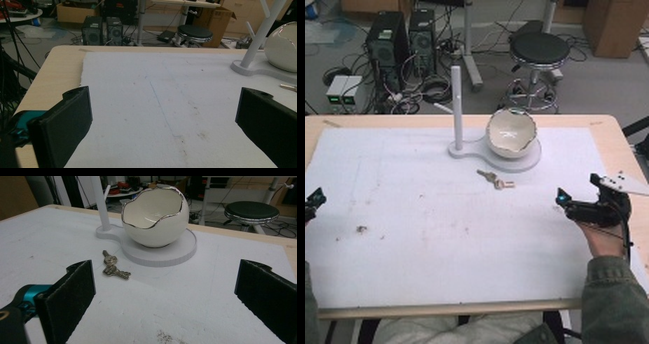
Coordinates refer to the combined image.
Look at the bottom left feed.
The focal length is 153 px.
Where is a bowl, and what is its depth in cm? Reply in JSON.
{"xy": [155, 214], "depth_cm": 34.9}
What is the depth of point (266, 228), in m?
1.59
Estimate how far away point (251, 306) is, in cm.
8.3
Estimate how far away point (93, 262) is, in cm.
30.4
